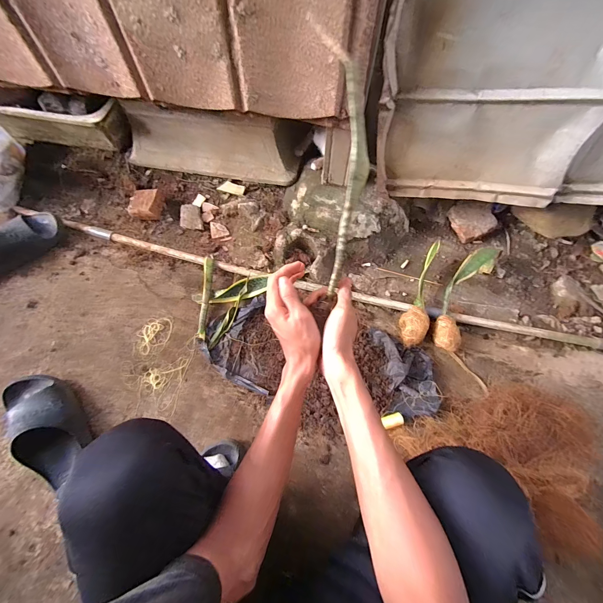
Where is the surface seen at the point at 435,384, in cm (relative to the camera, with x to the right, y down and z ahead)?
(32.9, 20.2, 71.6)

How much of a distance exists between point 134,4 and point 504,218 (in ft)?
3.412

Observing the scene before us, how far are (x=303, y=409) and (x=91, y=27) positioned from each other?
86.2 centimetres

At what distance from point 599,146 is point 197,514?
3.223 ft

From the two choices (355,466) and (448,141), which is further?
(448,141)

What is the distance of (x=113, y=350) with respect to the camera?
761 mm

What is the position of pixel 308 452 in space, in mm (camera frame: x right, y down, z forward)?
(17, 346, 671)

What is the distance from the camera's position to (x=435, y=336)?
0.751 meters

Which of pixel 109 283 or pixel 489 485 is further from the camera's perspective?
pixel 109 283

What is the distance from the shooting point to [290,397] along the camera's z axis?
0.362 m

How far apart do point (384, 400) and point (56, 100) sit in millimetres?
1176

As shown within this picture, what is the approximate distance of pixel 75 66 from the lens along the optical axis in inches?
23.68

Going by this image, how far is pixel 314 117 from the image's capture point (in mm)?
602

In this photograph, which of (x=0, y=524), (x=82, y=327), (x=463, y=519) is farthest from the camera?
(x=82, y=327)

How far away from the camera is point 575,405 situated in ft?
2.339

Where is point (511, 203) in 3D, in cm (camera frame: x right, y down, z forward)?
(54.0, -25.1, 75.0)

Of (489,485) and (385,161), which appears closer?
(489,485)

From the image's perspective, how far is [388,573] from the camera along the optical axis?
0.273 metres

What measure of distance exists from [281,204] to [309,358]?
624 mm

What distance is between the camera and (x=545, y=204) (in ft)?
2.380

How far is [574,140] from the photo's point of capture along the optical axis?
1.971ft

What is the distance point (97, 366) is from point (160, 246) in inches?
14.36

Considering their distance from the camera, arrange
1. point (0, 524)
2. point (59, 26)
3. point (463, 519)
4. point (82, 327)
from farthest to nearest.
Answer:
point (82, 327) → point (0, 524) → point (59, 26) → point (463, 519)
